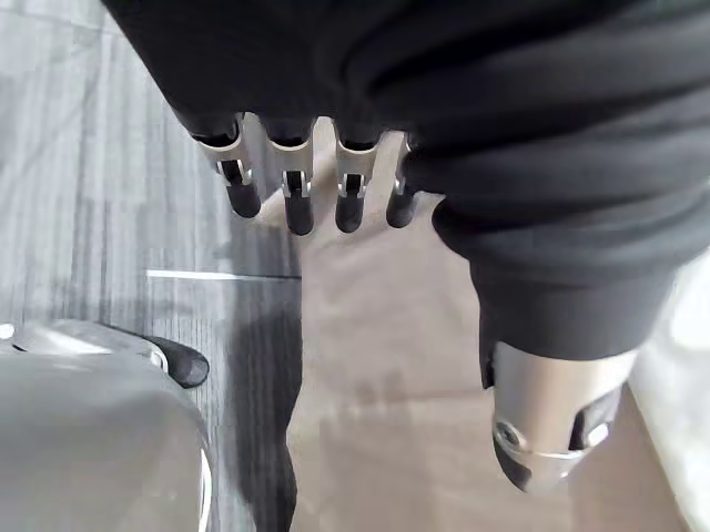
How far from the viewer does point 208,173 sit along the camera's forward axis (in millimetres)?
676

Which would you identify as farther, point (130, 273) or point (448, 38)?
point (130, 273)

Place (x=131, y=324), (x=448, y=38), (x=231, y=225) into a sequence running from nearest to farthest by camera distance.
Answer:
(x=448, y=38), (x=131, y=324), (x=231, y=225)

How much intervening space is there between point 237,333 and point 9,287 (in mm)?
347

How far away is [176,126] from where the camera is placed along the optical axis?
673 mm

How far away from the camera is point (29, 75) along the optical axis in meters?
0.593

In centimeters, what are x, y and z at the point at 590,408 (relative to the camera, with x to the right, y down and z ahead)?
(4.6, 2.7, 6.9)

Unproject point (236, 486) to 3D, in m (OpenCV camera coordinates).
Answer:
(-0.217, 0.357, 0.574)

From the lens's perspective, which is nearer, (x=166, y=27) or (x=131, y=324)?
(x=166, y=27)

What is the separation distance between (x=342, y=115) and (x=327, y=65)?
0.018 m

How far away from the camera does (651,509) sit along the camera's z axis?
0.503 ft

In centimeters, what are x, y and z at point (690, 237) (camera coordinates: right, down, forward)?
(4.9, -0.6, 5.1)

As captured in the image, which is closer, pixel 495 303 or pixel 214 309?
pixel 495 303

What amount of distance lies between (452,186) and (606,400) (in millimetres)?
54

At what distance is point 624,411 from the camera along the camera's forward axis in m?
0.170

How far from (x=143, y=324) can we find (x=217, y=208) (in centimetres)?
25.0

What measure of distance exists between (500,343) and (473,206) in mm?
33

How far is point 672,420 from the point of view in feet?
0.491

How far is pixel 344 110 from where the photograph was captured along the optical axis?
0.079m

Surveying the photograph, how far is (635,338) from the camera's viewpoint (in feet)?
0.202

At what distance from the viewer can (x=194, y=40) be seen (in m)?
0.070

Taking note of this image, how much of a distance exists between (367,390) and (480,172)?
11.75 inches

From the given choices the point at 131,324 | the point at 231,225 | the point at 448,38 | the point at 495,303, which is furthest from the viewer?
the point at 231,225
